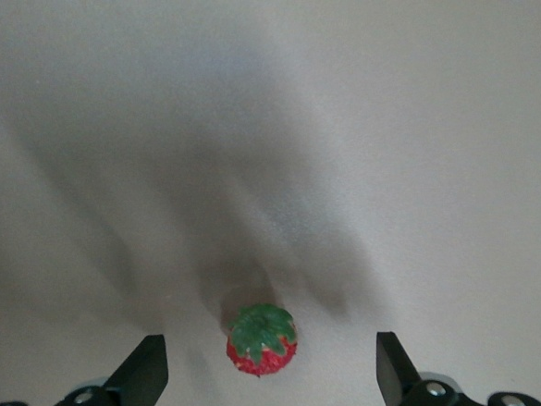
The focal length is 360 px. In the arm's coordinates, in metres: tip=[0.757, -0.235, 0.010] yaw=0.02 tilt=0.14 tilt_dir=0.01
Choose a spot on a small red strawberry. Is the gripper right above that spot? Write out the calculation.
Small red strawberry: at (262, 342)
Going straight down, the gripper lands at: (272, 353)
Error right in the picture ~ -0.006 m
Error up in the picture ~ 0.011 m
Picture right, in the arm's axes = (cos(yaw), sin(yaw)) = (cos(0.02), sin(0.02)) = (1.000, 0.020)
Picture up, in the arm's axes = (-sin(yaw), cos(yaw)) = (-0.020, 1.000)
Move = error right * picture right + error up * picture up = -0.006 * (1.000, 0.020) + 0.011 * (-0.020, 1.000) = (-0.006, 0.011) m
Target = tip + move = (0.757, -0.235) + (-0.006, 0.011) = (0.751, -0.224) m
Length of the move = sqrt((-0.006)**2 + 0.011**2) = 0.013 m
Lined up (within 0.02 m)? 0.013 < 0.02, so yes
